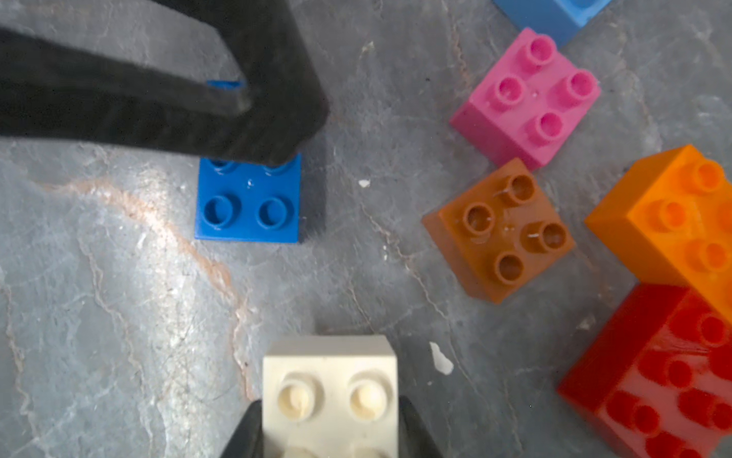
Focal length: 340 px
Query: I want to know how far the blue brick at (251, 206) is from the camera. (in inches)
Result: 4.0 inches
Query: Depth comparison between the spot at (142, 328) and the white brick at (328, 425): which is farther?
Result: The spot at (142, 328)
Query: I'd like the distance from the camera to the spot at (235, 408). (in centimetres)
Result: 11.6 centimetres
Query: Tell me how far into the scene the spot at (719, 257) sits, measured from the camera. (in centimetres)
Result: 11.9 centimetres
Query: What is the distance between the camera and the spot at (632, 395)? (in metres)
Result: 0.115 metres
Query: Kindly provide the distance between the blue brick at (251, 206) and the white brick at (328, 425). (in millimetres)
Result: 60 millimetres
